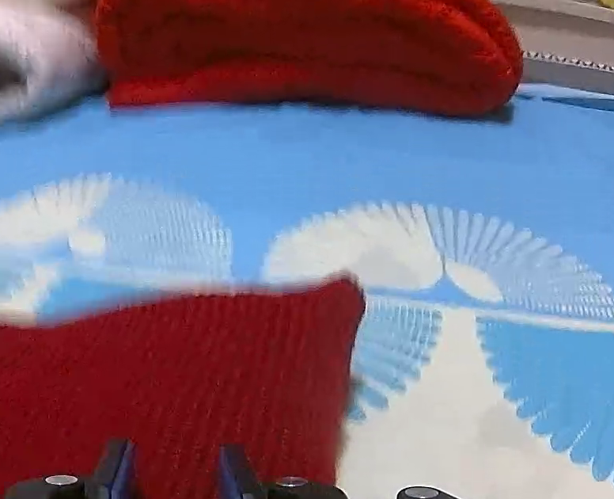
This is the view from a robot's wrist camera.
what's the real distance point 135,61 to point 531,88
64.0 cm
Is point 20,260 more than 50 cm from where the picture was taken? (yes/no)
No
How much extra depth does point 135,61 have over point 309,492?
70.0 cm
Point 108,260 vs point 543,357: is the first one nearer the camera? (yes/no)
No
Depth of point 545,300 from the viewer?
39.9 cm
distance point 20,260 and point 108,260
7.5 cm
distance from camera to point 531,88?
92.9 cm
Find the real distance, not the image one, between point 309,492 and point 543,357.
30.2 cm
